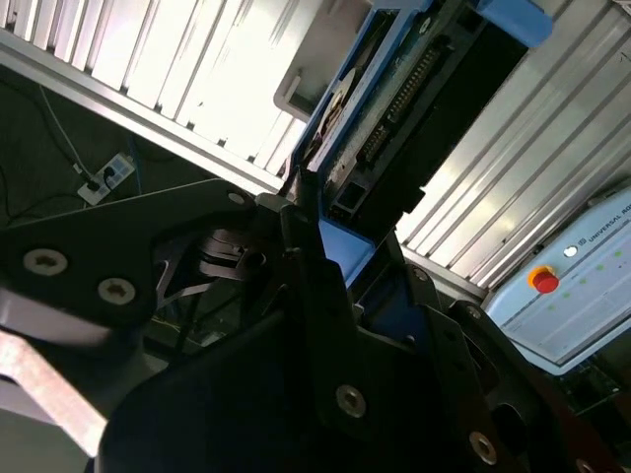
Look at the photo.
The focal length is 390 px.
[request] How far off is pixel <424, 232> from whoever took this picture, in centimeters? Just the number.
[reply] 53.8
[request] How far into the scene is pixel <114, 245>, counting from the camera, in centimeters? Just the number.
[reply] 7.5
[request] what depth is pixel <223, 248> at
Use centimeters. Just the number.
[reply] 10.6
